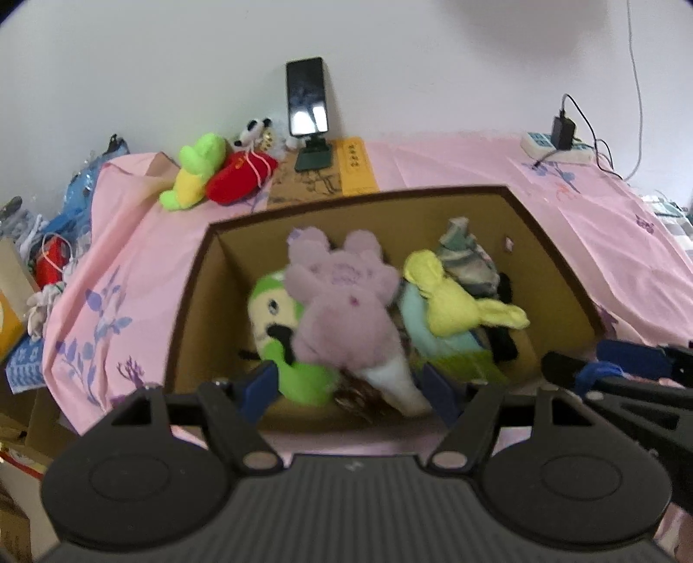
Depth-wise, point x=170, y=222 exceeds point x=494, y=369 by 26 cm.
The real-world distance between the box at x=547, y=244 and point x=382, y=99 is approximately 50 cm.
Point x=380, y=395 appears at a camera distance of 25 cm.
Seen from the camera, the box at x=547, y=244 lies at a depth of 25 cm.
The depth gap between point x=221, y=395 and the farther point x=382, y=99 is 50 cm.
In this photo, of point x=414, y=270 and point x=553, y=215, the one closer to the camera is point x=414, y=270.
